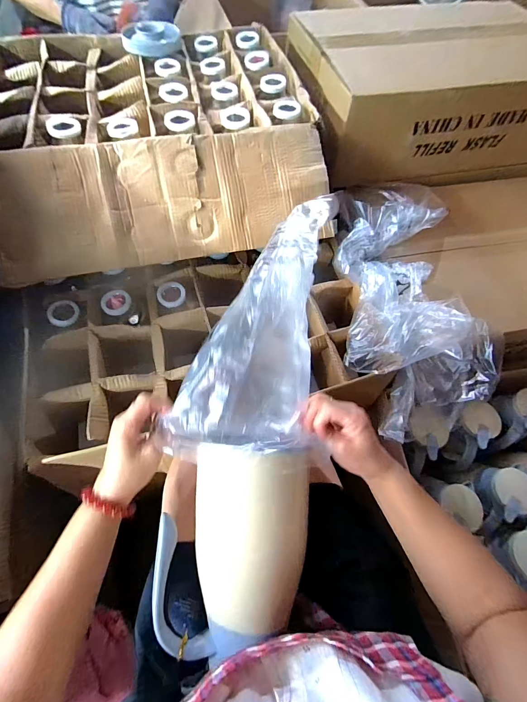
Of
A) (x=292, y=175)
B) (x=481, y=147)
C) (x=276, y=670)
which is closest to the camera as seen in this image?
(x=276, y=670)

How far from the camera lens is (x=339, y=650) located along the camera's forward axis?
264 millimetres

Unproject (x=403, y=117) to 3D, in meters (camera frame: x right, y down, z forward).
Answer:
(0.311, -0.520, 0.737)

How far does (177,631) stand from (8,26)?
1.933m

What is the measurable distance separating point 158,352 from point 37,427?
0.264 m

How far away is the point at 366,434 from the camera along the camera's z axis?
381 mm

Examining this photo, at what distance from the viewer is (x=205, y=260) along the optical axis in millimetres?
770

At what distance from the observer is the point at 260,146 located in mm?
642

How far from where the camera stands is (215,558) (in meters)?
0.357

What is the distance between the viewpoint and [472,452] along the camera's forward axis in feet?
2.454

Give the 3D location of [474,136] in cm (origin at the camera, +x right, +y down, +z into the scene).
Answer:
(52.4, -53.3, 82.0)

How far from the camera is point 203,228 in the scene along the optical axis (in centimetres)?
63.4

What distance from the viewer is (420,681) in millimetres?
244

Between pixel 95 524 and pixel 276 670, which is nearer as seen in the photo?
pixel 276 670

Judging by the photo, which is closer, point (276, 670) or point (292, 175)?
point (276, 670)

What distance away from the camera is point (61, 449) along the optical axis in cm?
64.9

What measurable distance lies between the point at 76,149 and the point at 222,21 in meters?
0.796

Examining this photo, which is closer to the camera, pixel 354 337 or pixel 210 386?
pixel 210 386

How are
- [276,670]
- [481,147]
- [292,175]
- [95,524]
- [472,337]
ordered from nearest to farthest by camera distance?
[276,670]
[95,524]
[472,337]
[292,175]
[481,147]

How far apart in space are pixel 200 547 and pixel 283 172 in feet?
2.113

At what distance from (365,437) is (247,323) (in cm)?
18.8

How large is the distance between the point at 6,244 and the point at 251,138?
0.485 metres

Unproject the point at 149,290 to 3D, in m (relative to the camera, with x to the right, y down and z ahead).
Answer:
(-0.238, -0.126, 0.688)
